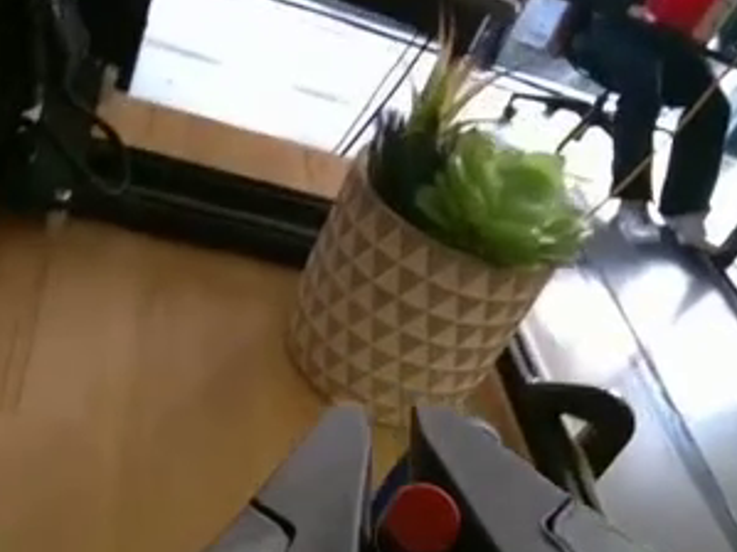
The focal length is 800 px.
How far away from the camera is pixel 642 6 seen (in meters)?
2.18

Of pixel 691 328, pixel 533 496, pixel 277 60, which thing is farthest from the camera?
pixel 277 60

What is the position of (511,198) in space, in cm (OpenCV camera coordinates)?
(7.1, -3.9, 41.1)

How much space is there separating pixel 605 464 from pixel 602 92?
305.8 cm

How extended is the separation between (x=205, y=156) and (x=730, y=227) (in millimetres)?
3155

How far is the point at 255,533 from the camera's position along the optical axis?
67 mm

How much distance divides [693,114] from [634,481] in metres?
1.61

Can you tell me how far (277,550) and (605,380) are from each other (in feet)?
7.36

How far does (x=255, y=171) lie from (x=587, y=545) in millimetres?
576

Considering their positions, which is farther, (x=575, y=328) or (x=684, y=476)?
(x=575, y=328)

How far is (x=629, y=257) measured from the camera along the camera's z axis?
9.523ft

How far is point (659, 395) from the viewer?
2257 mm

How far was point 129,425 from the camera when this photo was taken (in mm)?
392

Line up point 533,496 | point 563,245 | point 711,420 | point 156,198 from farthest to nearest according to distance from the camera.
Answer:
point 711,420 > point 156,198 > point 563,245 > point 533,496

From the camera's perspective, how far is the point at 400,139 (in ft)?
1.40

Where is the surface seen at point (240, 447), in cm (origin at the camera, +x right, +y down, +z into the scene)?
(-6.7, 8.9, 41.2)

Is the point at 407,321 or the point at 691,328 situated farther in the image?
the point at 691,328

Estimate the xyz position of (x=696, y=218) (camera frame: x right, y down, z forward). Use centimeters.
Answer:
(125.6, -22.1, 319.2)

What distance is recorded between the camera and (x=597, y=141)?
3.35m

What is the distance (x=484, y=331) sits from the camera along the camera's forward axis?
0.43 m

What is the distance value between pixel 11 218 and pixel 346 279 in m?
0.21

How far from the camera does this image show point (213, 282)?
0.51m
